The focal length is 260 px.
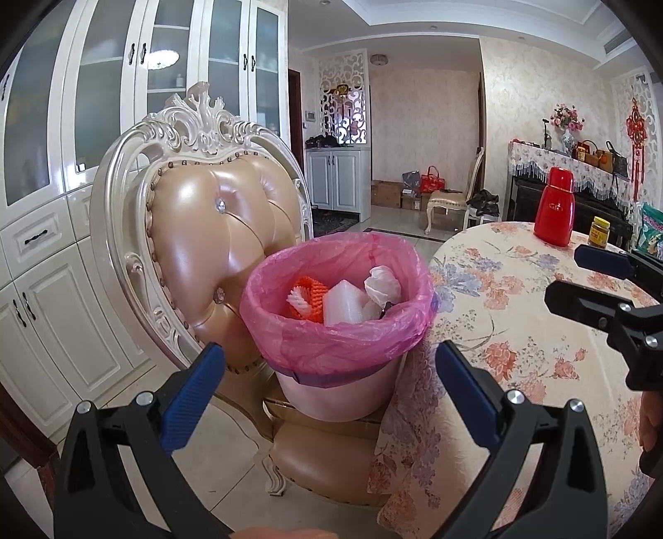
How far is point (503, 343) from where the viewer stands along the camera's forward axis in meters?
0.255

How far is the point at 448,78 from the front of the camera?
2801 mm

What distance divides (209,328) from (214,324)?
11 mm

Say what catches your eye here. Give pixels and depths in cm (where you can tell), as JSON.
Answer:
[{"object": "ornate chair", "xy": [216, 245], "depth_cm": 32.2}, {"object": "small jar", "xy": [600, 232]}, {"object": "pink bag liner", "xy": [336, 332], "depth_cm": 23.4}, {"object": "orange foam net", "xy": [309, 301]}, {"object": "red thermos", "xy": [553, 212]}]

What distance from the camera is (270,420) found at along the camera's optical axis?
1.483 ft

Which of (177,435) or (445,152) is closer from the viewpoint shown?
(177,435)

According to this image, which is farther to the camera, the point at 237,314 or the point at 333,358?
the point at 237,314

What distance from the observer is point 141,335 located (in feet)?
0.692

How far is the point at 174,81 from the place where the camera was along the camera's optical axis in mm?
844

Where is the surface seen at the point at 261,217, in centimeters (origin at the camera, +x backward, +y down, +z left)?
(-41.9, -9.5, 11.8)

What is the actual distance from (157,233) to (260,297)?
164 mm

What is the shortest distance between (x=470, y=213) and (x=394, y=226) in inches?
42.46

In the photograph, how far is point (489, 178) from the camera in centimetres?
223.1

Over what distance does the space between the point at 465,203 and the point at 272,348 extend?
283.1cm

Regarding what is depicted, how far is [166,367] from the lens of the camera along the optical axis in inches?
9.55

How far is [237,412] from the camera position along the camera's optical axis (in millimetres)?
359

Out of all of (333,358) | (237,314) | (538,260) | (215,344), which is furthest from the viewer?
(538,260)

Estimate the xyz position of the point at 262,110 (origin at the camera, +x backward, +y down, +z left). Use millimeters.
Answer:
(-1456, -1110, 464)
